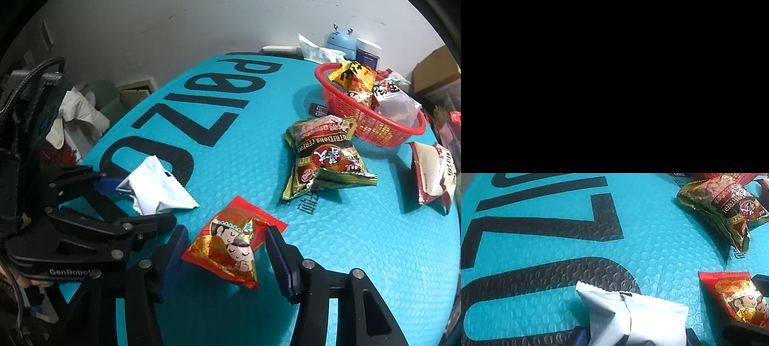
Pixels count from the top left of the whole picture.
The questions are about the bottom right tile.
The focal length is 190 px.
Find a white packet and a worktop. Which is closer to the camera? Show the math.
White packet: pixel (632, 323), depth ≈ 9.1 cm
Worktop: pixel (559, 228), depth ≈ 16.4 cm
Depths: 9.1 < 16.4
Closer: white packet
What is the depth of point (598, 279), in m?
0.144
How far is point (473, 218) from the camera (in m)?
0.159
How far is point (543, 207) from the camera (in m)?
0.176
